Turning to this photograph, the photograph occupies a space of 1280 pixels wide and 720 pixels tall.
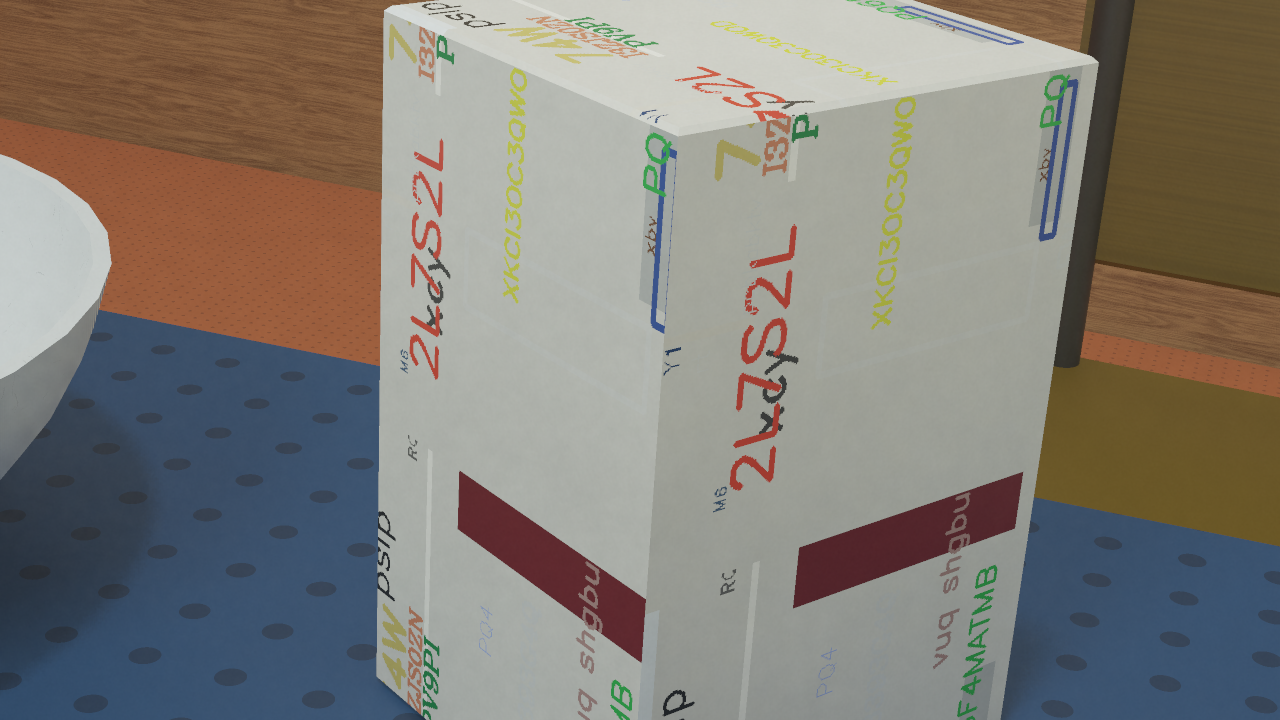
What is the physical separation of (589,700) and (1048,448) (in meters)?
1.20

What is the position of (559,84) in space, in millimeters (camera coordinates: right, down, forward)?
(-10, -35, 264)

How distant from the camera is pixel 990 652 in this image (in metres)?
0.33

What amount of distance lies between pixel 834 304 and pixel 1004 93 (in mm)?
38

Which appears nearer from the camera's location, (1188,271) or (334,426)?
(334,426)

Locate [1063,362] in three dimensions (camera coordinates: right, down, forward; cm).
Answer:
(32.2, 0.2, 158.3)

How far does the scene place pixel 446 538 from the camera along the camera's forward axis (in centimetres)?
31.0

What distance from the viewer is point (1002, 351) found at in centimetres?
30.1

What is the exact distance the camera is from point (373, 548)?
37.8 centimetres

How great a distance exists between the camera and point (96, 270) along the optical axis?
0.35 m

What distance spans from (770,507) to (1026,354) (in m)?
0.05

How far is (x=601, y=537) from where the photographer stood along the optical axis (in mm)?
277

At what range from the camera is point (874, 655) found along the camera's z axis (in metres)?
0.31

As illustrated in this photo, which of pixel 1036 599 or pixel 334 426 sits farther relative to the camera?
pixel 334 426

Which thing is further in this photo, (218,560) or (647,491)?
(218,560)

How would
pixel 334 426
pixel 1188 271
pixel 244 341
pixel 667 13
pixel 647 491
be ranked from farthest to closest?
pixel 1188 271
pixel 244 341
pixel 334 426
pixel 667 13
pixel 647 491

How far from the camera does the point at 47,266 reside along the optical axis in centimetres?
38.3

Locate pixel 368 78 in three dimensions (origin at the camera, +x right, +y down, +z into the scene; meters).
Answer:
(-0.418, -0.433, 3.208)

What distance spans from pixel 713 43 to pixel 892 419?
0.189 ft

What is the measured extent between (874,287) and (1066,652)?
0.11m

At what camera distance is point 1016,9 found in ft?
9.15

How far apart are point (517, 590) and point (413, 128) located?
0.07m

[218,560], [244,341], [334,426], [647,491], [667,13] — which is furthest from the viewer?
[244,341]
